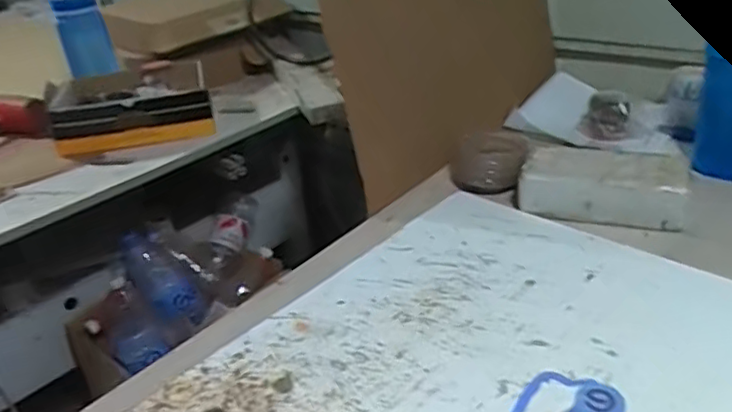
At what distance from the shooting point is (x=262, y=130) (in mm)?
1424

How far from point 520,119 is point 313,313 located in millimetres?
604

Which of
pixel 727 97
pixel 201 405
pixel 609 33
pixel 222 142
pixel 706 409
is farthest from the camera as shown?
pixel 222 142

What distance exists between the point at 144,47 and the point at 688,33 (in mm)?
1328

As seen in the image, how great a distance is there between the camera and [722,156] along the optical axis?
905mm

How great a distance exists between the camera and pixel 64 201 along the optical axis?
3.887 feet

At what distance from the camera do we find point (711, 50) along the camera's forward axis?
86.2 centimetres

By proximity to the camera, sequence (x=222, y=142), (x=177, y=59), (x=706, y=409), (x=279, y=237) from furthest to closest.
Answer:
(x=279, y=237)
(x=177, y=59)
(x=222, y=142)
(x=706, y=409)

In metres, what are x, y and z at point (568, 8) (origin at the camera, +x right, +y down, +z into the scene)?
(0.384, -0.375, 1.204)

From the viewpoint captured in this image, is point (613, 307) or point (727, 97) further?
point (727, 97)

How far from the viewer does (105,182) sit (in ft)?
4.06

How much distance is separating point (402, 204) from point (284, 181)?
3.392ft

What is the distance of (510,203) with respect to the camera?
0.91 meters

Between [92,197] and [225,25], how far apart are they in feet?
2.37

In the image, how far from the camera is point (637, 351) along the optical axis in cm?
62.9

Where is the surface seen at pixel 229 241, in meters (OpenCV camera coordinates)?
(-0.366, 0.095, 1.702)

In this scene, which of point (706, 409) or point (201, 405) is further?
point (201, 405)

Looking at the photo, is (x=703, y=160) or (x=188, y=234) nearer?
(x=703, y=160)

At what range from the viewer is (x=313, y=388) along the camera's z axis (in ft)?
2.03

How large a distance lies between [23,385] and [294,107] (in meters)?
0.95

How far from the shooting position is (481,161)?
0.91 m

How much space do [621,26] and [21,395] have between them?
62.57 inches

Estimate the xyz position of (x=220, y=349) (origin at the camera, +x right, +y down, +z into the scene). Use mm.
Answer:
(-157, 155, 686)
